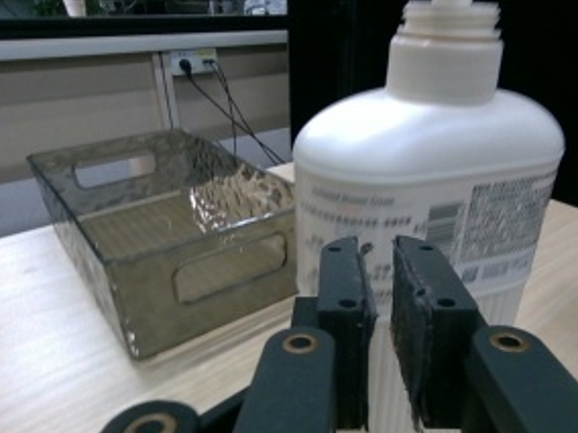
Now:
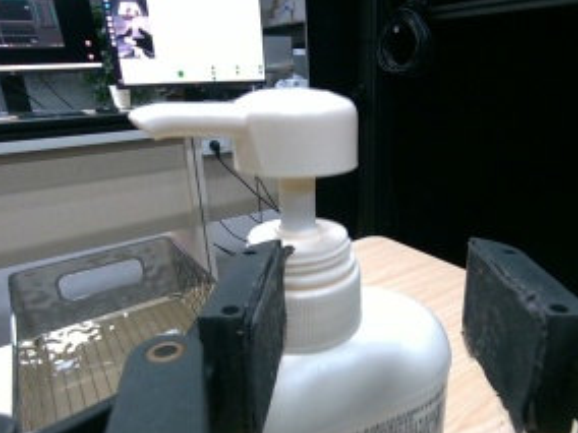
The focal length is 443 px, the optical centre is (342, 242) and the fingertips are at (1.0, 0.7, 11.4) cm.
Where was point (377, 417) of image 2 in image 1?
[506, 173]
